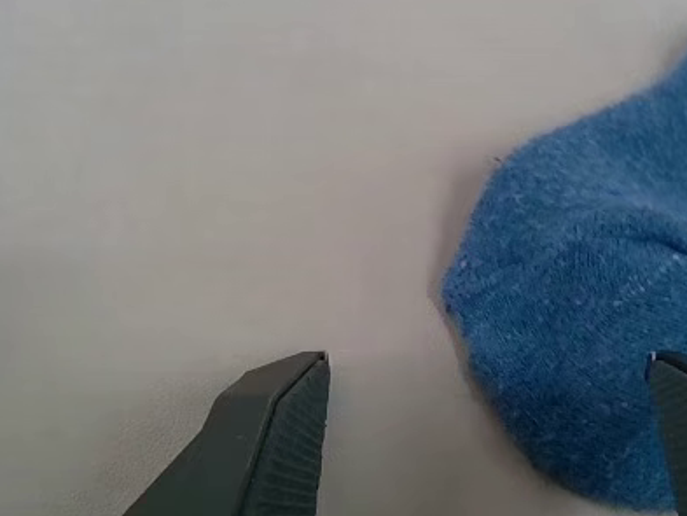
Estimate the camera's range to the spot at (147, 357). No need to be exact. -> approximately 10 cm
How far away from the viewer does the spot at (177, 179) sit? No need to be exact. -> approximately 12 cm
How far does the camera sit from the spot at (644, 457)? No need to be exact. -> approximately 11 cm
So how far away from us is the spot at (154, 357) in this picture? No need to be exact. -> approximately 10 cm
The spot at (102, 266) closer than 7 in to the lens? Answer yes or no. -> yes
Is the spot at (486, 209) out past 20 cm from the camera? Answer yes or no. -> no
